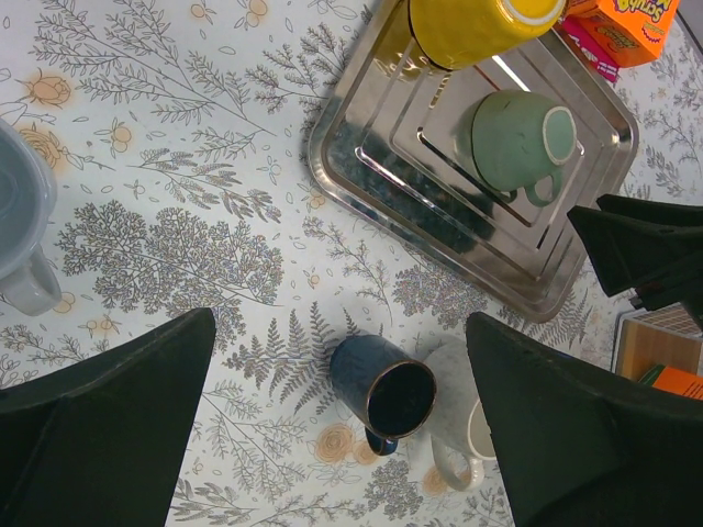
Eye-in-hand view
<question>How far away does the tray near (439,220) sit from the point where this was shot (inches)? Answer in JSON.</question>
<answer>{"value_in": 15.9}</answer>
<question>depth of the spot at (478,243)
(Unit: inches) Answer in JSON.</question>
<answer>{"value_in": 16.9}</answer>
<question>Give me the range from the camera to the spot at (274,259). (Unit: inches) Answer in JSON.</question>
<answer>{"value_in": 13.5}</answer>
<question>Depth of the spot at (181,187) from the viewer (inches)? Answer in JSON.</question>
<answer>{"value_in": 12.0}</answer>
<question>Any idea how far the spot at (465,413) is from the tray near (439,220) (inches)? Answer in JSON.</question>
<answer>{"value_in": 6.8}</answer>
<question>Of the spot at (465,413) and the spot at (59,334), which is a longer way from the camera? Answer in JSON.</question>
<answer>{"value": "spot at (465,413)"}</answer>
